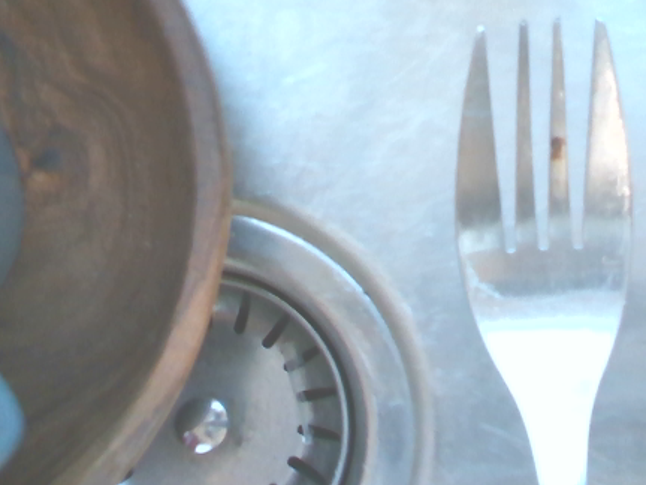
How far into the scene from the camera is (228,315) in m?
0.24

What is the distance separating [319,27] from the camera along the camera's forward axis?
261 mm

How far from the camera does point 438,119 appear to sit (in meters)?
0.26

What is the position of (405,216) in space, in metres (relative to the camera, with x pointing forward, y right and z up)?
(0.254, 0.023, 0.007)

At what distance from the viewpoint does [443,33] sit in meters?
0.26

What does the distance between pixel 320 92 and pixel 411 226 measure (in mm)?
47

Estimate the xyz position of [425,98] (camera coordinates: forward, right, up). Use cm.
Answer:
(25.8, 2.9, 4.1)

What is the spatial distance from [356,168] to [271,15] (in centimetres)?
5.1

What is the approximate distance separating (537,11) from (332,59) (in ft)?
0.20

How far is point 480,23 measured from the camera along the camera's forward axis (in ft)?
0.85

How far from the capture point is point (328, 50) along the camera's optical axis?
26.0cm

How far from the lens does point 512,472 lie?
0.806 feet

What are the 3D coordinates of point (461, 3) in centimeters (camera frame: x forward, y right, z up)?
(25.9, 4.0, 6.9)

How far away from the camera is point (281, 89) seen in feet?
0.85

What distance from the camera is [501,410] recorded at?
247mm
